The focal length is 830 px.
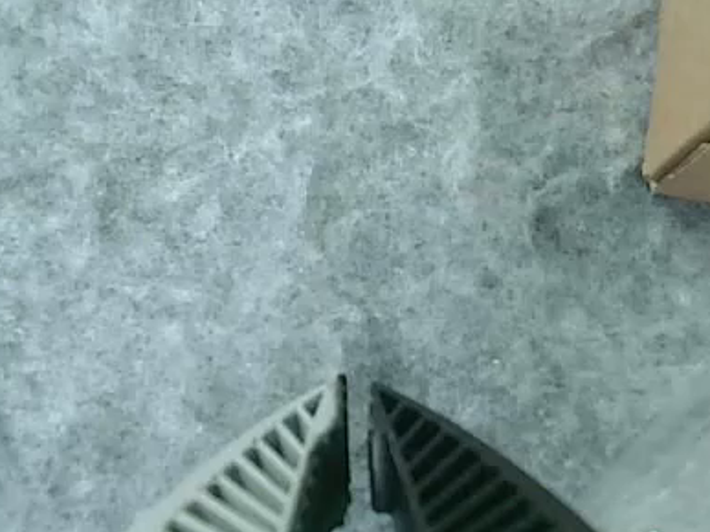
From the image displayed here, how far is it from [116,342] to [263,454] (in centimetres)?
7.2

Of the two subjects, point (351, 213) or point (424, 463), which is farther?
point (351, 213)

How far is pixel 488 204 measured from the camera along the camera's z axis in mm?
186

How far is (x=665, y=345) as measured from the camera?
0.582 ft

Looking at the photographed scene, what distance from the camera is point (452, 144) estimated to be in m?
0.190

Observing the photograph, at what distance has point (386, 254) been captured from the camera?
184 mm

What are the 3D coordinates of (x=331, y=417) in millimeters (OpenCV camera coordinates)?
(-4, 24, 130)

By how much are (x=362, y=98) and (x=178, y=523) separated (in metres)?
0.115

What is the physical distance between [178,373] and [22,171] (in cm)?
5.6

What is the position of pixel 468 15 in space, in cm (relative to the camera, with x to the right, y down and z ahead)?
(2.7, -5.9, 19.7)

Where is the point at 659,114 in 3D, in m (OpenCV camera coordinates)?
(0.070, -0.035, 0.187)

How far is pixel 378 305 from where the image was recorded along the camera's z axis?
0.594ft

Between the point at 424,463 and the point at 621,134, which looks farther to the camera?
the point at 621,134

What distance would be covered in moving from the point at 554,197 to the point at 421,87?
0.040 meters

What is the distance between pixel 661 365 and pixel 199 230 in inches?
4.17

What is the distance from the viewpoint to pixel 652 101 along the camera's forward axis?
0.195 m

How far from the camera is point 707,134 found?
161 mm

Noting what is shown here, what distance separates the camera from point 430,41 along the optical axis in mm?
196

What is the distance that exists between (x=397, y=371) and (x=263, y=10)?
0.293ft

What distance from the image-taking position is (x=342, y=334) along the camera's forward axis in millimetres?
180
